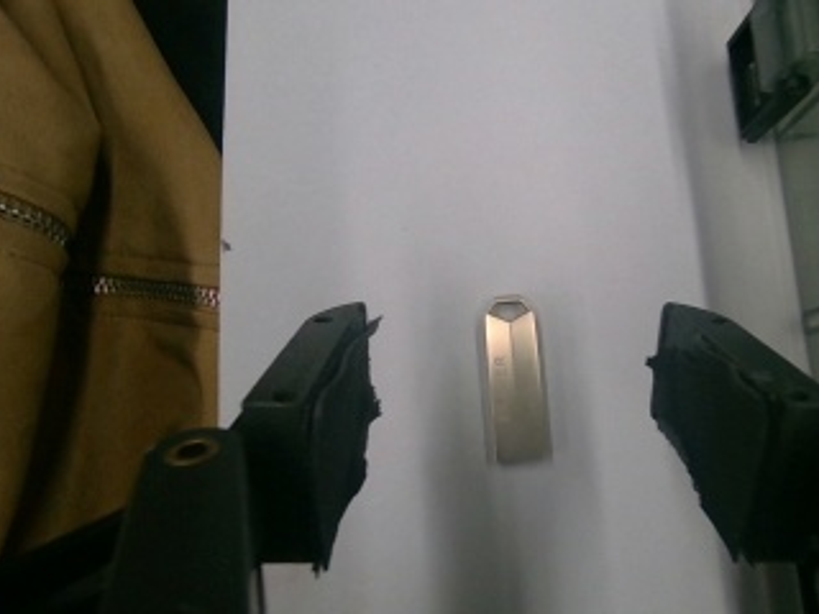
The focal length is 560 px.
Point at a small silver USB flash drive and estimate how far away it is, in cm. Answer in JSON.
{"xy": [515, 379], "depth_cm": 13.0}
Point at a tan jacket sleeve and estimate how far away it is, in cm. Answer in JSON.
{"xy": [14, 257], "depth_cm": 14.1}
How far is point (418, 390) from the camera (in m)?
0.136
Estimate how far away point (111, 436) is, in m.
0.176
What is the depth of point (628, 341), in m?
0.134
